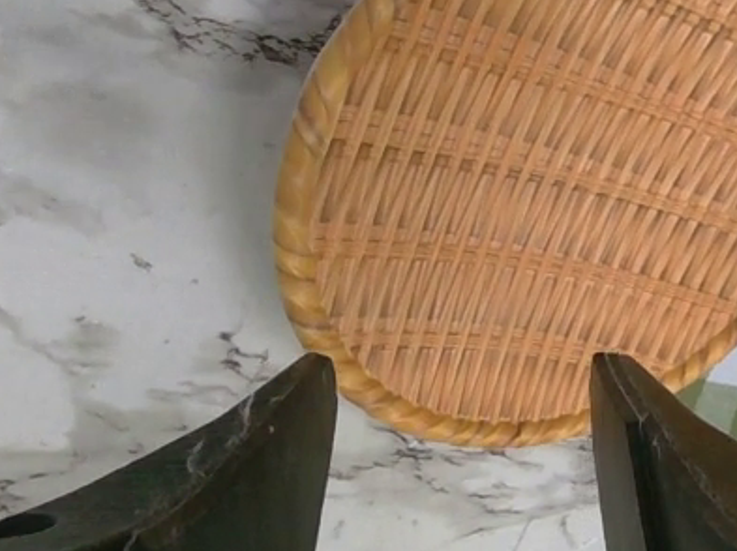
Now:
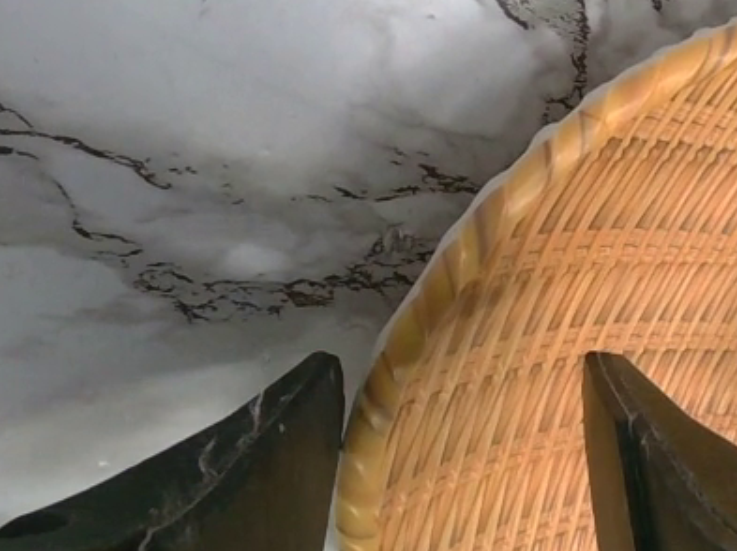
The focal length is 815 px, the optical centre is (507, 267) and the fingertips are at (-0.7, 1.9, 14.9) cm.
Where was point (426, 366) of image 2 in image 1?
[355, 110]
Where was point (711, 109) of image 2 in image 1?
out of view
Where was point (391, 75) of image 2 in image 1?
out of view
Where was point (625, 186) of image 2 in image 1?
out of view
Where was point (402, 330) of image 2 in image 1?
[330, 60]
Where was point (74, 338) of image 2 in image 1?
[92, 37]
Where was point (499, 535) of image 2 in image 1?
[432, 327]
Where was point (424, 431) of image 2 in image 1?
[356, 181]
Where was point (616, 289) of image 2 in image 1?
[542, 109]
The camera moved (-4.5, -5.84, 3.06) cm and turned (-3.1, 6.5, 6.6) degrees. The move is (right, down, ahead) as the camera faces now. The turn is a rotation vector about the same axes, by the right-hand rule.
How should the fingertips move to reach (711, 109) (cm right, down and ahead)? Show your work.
Same point in image 1: out of view, so can't triangulate
Estimated depth ≈ 16.2 cm
Right of the camera = (x - centre x) × depth / focal length = (711 - 507) × 16.2 / 815 = 4.1 cm
Down from the camera = (y - centre y) × depth / focal length = (109 - 267) × 16.2 / 815 = -3.1 cm
Offset = (right, down, depth) - fingertips = (4.1, -3.1, 16.2) - (-0.7, 1.9, 14.9) = (4.8, -5.0, 1.3) cm
Is that point where the fingertips would close? no
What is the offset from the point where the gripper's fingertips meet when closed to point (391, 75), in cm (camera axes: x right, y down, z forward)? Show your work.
Same point in image 1: out of view, so can't triangulate
Estimated depth ≈ 13.5 cm
Right of the camera = (x - centre x) × depth / focal length = (391 - 507) × 13.5 / 815 = -1.9 cm
Down from the camera = (y - centre y) × depth / focal length = (75 - 267) × 13.5 / 815 = -3.2 cm
Offset = (right, down, depth) - fingertips = (-1.9, -3.2, 13.5) - (-0.7, 1.9, 14.9) = (-1.2, -5.1, -1.4) cm
Is that point where the fingertips would close? no
